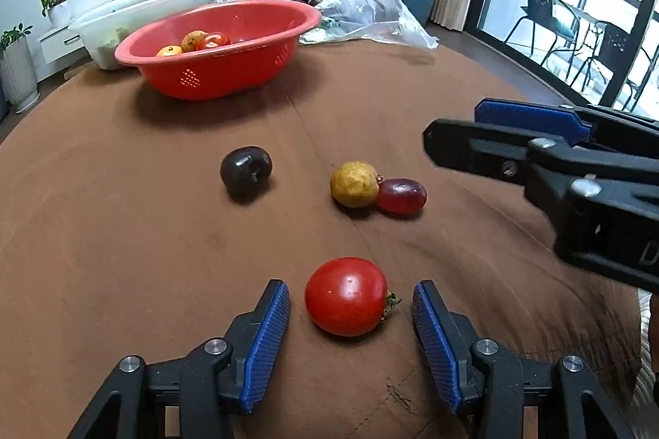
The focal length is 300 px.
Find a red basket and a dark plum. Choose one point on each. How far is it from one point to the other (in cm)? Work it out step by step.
Red basket: pixel (222, 48), depth ≈ 16.7 cm
Dark plum: pixel (245, 173), depth ≈ 15.2 cm
Difference in the image plane ≈ 9.2 cm
Depth difference = 16.7 − 15.2 = 1.5 cm
Distance = √(difference in the image plane² + depth difference²) = √(9.2² + 1.5²) = 9.3 cm
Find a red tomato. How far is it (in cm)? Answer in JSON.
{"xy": [346, 297], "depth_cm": 10.7}
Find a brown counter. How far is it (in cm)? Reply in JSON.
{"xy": [114, 240], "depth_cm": 13.3}
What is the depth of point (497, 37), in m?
2.23
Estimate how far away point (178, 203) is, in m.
0.15
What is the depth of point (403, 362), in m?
0.11
